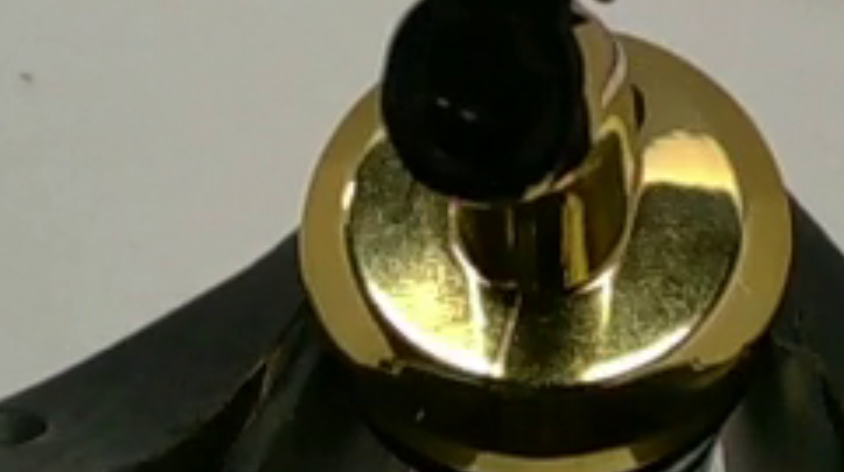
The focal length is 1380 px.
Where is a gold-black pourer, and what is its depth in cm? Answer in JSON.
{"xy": [548, 225], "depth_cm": 10.1}
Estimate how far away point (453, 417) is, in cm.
10.2
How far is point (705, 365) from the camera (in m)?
0.103
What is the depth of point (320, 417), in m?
0.096
